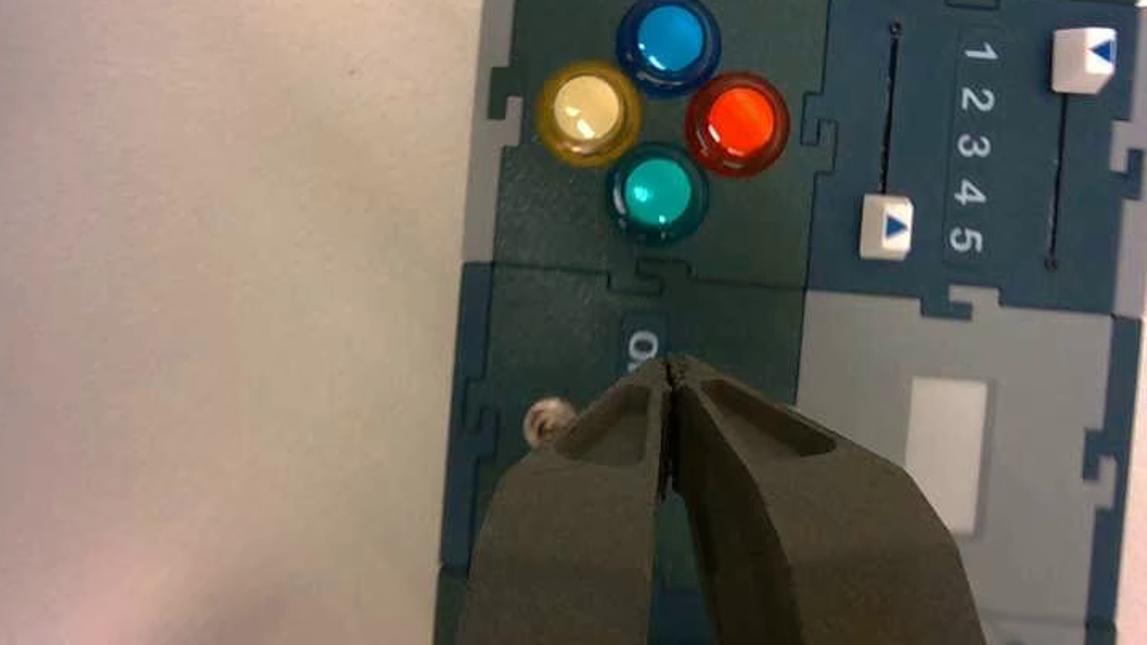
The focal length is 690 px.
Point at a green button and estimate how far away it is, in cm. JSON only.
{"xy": [658, 196], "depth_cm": 20.8}
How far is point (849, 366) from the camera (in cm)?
21.7
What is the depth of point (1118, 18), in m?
0.216
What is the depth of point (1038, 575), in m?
0.218
